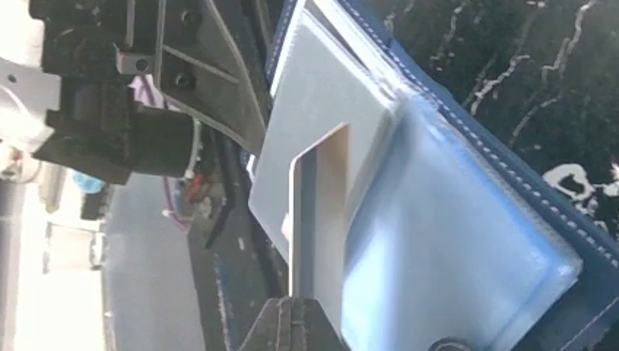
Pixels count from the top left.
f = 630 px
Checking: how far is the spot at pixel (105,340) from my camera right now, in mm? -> 983
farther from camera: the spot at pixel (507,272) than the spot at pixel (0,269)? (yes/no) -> No
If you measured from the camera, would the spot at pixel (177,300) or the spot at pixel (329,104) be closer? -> spot at pixel (329,104)
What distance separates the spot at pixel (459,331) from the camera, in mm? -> 163
